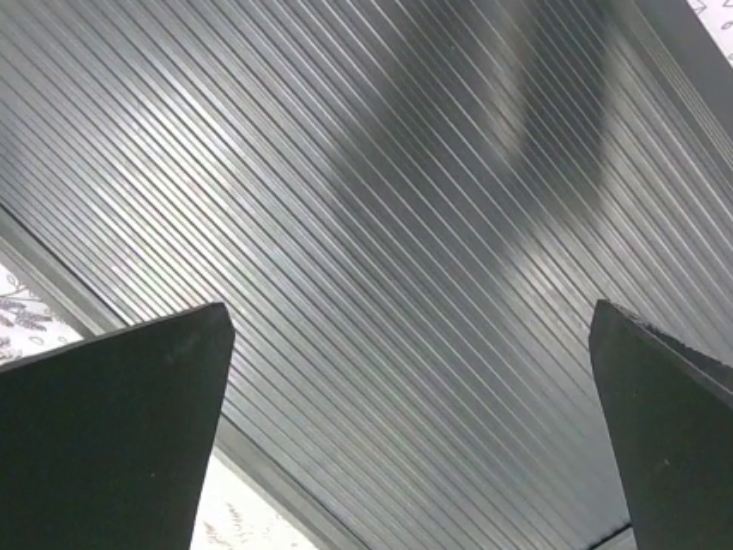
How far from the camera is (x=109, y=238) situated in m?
0.209

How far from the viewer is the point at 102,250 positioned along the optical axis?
0.693ft

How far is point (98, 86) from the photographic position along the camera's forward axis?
192mm

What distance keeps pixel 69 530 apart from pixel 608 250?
157 mm

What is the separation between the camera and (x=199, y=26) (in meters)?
0.181

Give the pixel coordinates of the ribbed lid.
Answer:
(352, 172)

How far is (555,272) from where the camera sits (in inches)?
7.78

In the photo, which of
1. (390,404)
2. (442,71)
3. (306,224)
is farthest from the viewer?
(390,404)

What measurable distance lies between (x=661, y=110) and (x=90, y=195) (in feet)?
0.546

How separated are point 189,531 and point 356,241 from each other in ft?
0.318

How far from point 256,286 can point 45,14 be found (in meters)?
0.095

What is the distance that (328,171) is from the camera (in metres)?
0.193

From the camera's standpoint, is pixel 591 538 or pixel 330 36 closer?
pixel 330 36

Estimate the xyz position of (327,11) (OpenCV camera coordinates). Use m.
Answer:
(-0.010, -0.070, 0.177)

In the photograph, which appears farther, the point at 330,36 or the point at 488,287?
the point at 488,287

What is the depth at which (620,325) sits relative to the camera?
127 mm

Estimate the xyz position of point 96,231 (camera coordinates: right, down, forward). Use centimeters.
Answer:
(-8.1, -1.3, 20.9)

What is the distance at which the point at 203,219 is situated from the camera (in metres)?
0.204
